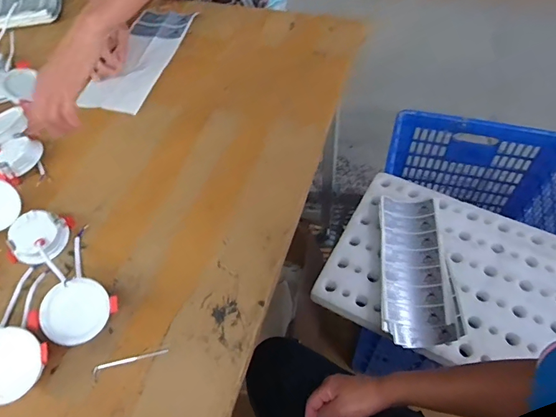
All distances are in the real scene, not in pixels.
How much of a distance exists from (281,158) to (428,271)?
1.413 feet

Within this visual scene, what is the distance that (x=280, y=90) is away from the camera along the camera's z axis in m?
0.699

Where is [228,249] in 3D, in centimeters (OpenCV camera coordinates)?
(-6.5, 5.3, 55.1)

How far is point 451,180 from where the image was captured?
4.472 feet

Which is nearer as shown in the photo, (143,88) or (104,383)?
(104,383)

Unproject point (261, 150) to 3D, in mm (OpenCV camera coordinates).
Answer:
(-25, -86, 624)

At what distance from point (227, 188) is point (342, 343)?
0.761 meters

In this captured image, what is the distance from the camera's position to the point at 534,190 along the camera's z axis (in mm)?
1264

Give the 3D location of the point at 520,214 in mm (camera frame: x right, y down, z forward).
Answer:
(768, 19, 1314)

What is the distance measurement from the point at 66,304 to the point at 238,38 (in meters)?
0.557

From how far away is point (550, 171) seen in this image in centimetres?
118.7

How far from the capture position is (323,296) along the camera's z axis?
0.850 metres

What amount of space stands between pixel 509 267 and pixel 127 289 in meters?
0.746

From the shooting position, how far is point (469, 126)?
1.188m

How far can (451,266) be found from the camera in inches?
33.98

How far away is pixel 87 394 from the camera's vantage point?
1.491 feet

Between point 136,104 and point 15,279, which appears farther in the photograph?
point 136,104

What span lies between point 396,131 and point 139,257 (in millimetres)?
852

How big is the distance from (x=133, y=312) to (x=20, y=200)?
241 millimetres

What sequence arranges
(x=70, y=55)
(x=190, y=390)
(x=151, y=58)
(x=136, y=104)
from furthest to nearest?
(x=151, y=58)
(x=136, y=104)
(x=70, y=55)
(x=190, y=390)

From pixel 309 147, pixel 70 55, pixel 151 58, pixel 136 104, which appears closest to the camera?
pixel 70 55

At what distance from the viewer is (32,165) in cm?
63.3
